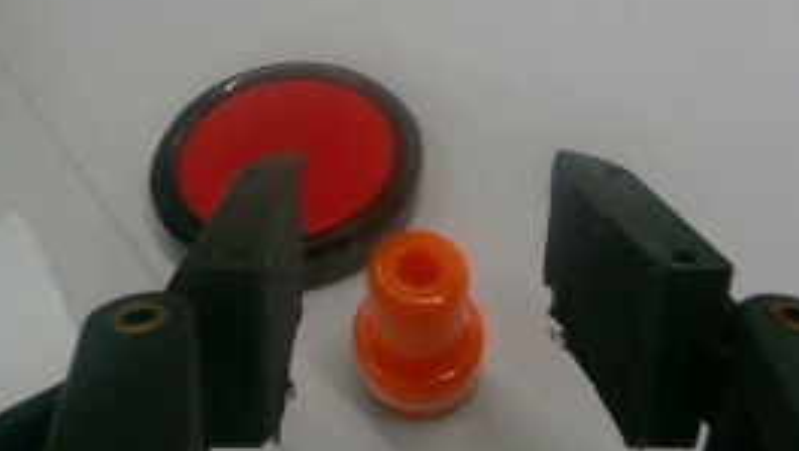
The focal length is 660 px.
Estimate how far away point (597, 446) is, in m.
0.13
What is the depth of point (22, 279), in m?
0.16
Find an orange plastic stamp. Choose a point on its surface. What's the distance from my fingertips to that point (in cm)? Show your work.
Where the fingertips would meet: pixel (420, 207), depth ≈ 11.2 cm
Orange plastic stamp: pixel (419, 328), depth ≈ 11.8 cm
Ahead = object depth - fingertip depth = 11.8 - 11.2 = 0.6 cm
Right of the fingertips ≈ 0.0 cm
Down from the fingertips ≈ 2.2 cm
Distance = √(ahead² + right² + down²) = √(0.6² + 0.0² + 2.2²) = 2.3 cm
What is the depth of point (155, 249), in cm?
16.5
